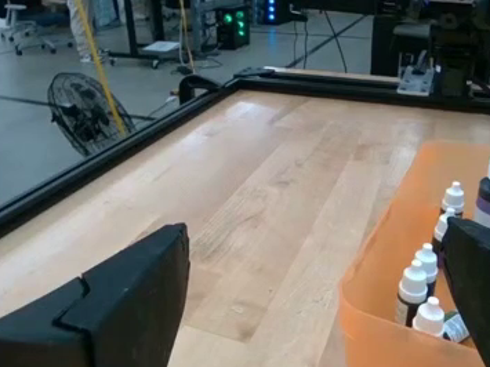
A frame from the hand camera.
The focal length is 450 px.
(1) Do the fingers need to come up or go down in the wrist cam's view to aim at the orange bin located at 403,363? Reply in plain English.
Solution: Go down.
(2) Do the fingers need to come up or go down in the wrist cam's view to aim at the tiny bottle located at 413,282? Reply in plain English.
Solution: Go down.
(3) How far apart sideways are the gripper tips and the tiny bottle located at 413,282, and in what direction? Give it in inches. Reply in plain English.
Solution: My estimate is 3.1 inches right.
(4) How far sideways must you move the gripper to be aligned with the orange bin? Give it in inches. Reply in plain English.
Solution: About 2.2 inches right, I think.
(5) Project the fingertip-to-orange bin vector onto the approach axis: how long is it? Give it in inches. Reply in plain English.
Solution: Estimated 3.1 inches.
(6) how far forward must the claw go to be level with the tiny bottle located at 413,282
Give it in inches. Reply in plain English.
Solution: That'd be 5.6 inches.
